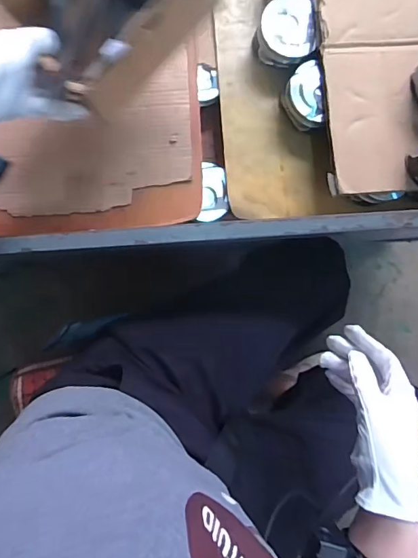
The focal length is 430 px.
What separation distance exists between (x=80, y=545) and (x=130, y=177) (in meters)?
0.48

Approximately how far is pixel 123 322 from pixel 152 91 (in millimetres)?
338

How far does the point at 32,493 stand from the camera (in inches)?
9.09

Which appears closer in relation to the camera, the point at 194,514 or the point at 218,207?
the point at 194,514

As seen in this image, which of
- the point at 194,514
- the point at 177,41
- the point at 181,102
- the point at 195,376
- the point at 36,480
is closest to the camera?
the point at 36,480

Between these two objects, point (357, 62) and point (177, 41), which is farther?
point (357, 62)

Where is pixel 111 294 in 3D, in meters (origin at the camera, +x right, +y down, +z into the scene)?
(-0.196, 0.030, 0.846)

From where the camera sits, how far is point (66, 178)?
0.57 metres

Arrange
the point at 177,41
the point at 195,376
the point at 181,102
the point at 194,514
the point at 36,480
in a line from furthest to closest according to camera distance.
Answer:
the point at 181,102 → the point at 195,376 → the point at 177,41 → the point at 194,514 → the point at 36,480

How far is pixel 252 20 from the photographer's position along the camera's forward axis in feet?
2.02

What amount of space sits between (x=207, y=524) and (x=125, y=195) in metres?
0.44

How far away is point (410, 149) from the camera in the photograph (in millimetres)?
577

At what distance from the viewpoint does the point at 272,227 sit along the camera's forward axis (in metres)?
0.47

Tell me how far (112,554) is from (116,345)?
361 mm

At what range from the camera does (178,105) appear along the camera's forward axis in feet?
1.99

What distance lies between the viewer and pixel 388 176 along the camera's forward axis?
1.895ft

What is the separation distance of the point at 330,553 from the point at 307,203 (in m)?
0.42

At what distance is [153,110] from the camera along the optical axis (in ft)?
1.99

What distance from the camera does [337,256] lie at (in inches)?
27.15

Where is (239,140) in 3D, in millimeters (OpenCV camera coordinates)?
(44, -202, 618)

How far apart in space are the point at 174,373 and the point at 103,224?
221 mm

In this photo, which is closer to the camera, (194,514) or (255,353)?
(194,514)

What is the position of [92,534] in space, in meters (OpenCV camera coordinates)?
(-0.057, 0.124, 0.214)
